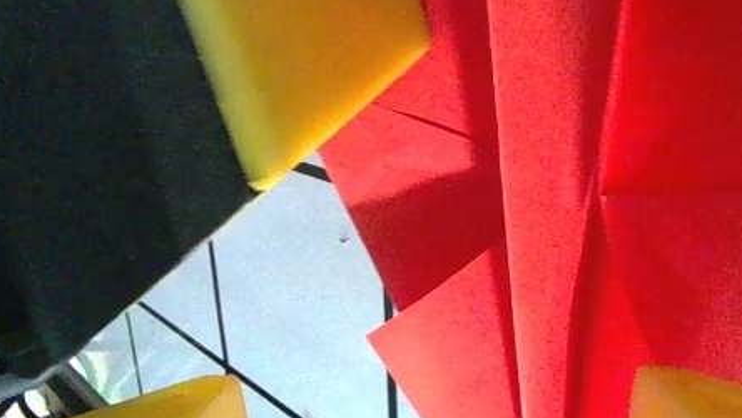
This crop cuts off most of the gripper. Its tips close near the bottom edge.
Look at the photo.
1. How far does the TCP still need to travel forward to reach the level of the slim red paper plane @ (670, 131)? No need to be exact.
4 centimeters
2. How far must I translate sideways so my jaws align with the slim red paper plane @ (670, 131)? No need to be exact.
4 centimeters to the right
